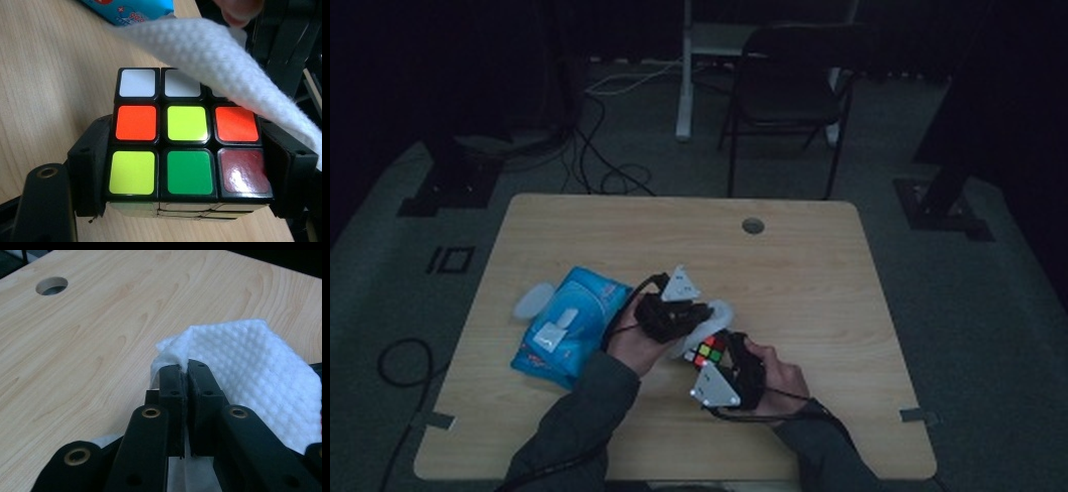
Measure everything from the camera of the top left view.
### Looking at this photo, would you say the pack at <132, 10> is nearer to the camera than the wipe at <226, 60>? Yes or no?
No.

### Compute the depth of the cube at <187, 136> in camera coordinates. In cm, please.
8.6 centimetres.

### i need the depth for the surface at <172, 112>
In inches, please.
3.6 inches.

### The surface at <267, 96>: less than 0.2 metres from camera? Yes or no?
Yes.

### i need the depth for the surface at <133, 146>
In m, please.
0.085 metres.

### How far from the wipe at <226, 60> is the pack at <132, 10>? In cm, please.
17.8 centimetres.

